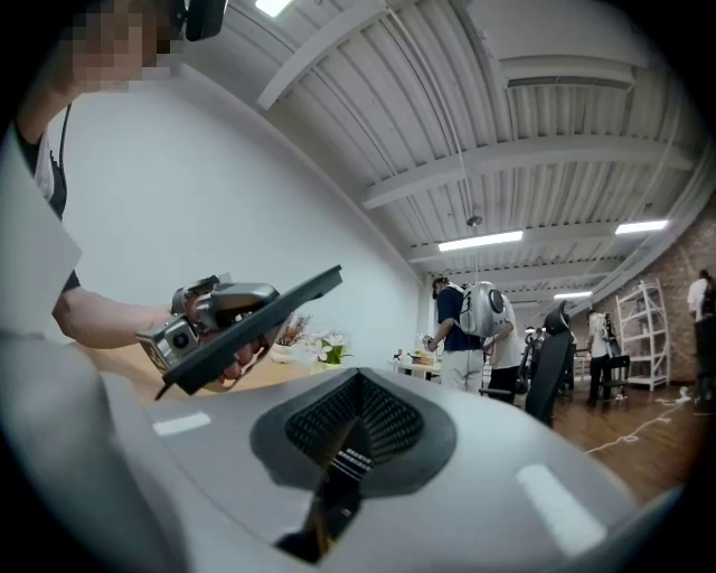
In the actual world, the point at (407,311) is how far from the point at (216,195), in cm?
Somewhere around 335.1cm.
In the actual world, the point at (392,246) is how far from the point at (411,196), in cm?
Somewhere around 86.3cm.
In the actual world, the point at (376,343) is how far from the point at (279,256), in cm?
Somewhere around 179.0cm.
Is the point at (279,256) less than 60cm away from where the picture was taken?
No
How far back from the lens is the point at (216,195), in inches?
Close to 38.2in.
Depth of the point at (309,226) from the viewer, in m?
Maybe 1.642m.
